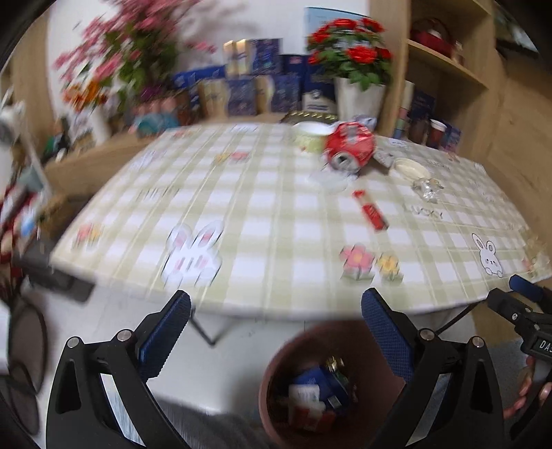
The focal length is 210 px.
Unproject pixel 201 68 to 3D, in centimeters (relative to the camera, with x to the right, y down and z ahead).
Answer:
(-32.1, -70.9, 69.6)

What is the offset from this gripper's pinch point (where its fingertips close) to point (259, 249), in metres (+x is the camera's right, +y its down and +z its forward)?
(-0.017, -0.011, 0.116)

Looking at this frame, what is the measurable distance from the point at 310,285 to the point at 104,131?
1.19 m

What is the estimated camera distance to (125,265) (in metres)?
0.22

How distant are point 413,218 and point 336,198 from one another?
0.13m

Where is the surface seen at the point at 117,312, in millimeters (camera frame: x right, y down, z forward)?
(-631, 331, 630)

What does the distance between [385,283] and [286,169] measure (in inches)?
10.29

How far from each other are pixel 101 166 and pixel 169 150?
0.60 m

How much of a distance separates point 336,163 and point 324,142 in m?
0.07

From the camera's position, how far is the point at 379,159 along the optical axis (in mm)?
351

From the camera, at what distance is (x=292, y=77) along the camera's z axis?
661mm

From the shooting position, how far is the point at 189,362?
1.782 ft

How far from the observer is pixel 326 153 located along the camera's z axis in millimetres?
375

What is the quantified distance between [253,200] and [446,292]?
0.990ft

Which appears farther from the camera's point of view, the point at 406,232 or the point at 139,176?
the point at 139,176

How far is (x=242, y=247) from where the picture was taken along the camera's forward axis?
24.8cm

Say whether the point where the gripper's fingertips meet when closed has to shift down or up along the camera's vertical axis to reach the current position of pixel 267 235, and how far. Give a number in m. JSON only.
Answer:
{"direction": "up", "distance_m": 0.028}

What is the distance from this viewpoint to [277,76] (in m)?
0.66

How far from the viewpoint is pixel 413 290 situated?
200 millimetres

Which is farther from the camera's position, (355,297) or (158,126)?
(158,126)

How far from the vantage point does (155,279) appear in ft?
0.70

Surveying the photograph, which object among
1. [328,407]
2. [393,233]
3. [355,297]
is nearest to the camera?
[355,297]

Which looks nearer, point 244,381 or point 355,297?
point 355,297

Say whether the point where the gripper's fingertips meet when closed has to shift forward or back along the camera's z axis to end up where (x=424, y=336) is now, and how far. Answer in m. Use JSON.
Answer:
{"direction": "back", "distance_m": 0.071}

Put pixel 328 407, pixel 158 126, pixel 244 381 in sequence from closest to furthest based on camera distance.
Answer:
pixel 328 407 → pixel 244 381 → pixel 158 126

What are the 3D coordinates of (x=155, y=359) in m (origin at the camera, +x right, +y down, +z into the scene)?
(-0.047, 0.051, 0.063)

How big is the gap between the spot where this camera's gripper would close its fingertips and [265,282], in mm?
89
